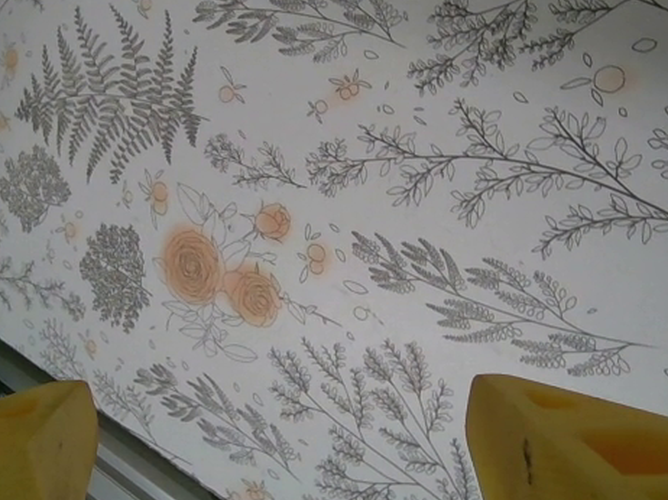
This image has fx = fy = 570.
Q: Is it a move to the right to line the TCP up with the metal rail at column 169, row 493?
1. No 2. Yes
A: 1
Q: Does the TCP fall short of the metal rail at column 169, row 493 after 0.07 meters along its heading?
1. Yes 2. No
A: 1
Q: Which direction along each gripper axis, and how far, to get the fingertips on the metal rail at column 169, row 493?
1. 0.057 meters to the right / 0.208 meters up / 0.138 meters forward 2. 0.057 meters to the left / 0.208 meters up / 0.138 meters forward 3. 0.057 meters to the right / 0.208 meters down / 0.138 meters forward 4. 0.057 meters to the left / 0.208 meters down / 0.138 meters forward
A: 4
